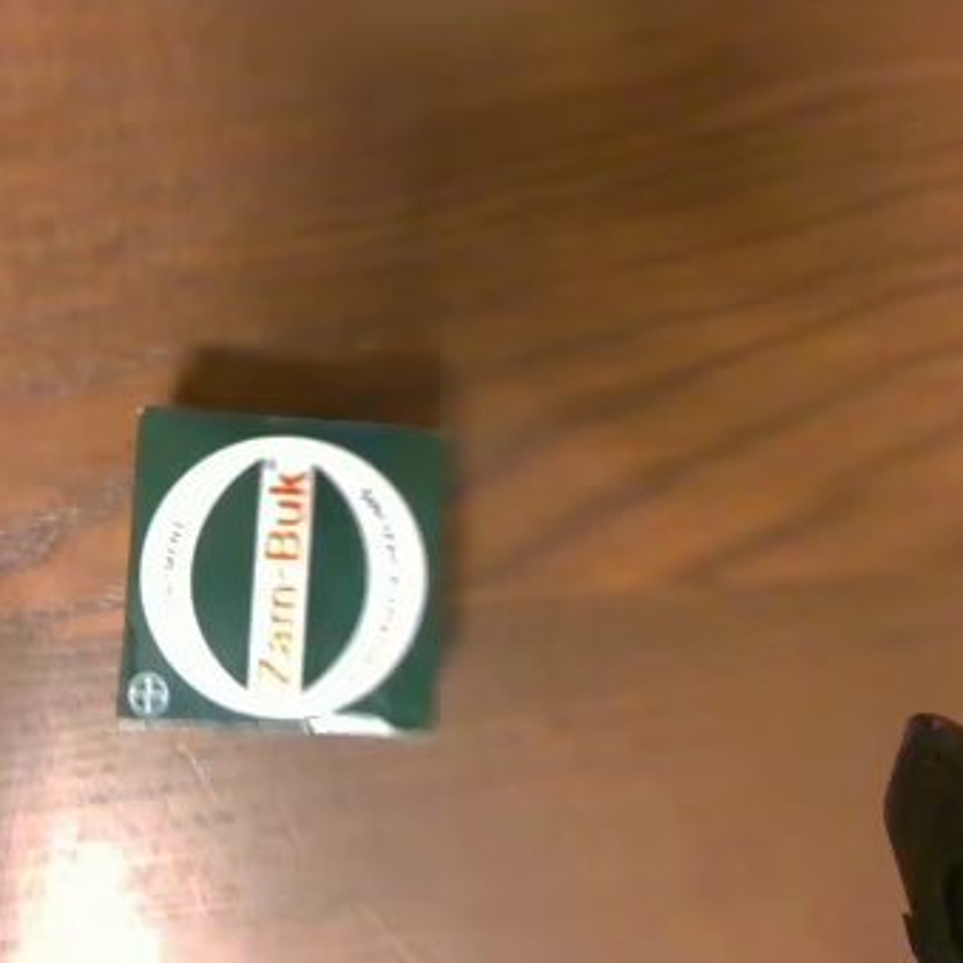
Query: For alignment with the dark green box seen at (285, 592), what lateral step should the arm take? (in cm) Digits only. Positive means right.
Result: -3.0
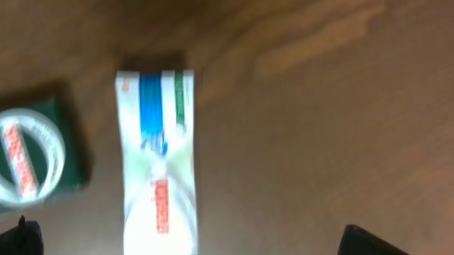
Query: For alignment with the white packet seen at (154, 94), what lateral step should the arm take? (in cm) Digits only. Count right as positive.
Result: -2.3
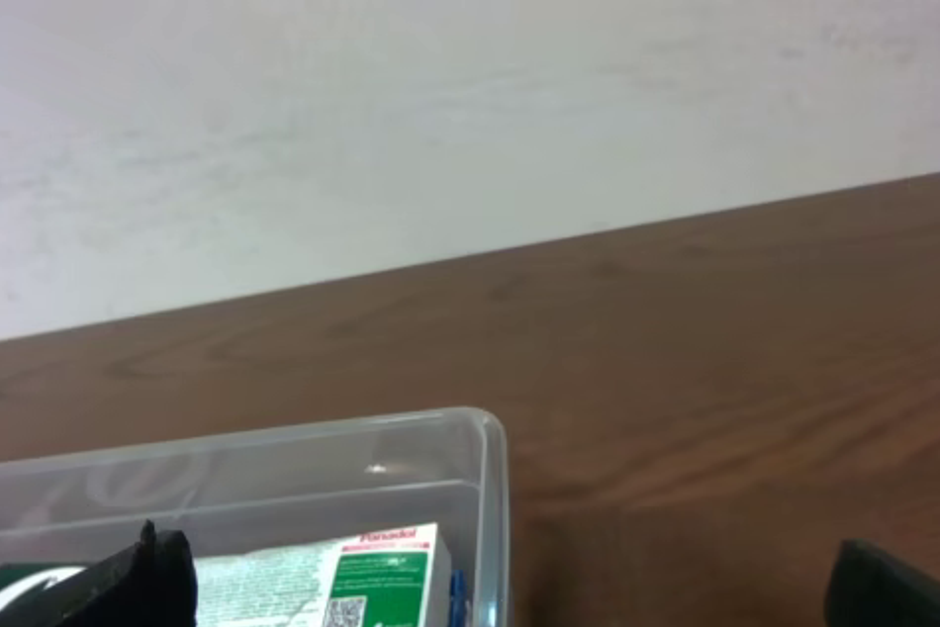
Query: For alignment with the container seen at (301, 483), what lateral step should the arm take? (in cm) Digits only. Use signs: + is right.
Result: -8.7
